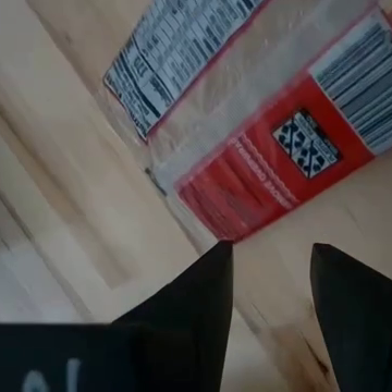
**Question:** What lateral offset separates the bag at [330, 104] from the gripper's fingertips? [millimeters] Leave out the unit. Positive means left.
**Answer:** -22

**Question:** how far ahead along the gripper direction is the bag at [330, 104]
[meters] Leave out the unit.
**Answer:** 0.043

